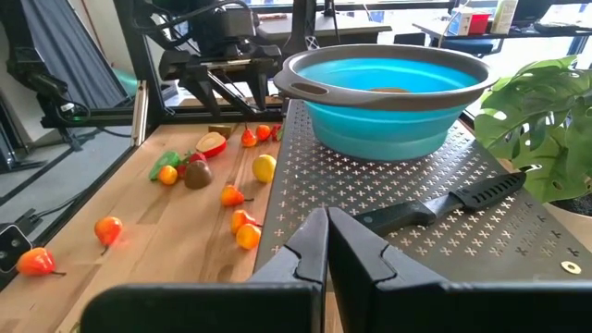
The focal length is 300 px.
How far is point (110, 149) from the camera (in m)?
2.337
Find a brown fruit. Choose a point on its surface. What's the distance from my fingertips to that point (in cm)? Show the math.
Where the fingertips would meet: at (331, 217), depth ≈ 10.9 cm
Brown fruit: at (198, 174), depth ≈ 49.5 cm
Forward = object depth − fingertip depth = 49.5 − 10.9 = 38.6 cm
Right of the fingertips ≈ -18.1 cm
Down from the fingertips ≈ -0.5 cm
Total distance = √(forward² + right² + down²) = √(38.6² + (-18.1)² + (-0.5)²) = 42.6 cm
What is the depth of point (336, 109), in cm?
24.7
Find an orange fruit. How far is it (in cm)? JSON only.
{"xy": [167, 175], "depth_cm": 49.7}
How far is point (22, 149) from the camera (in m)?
2.237
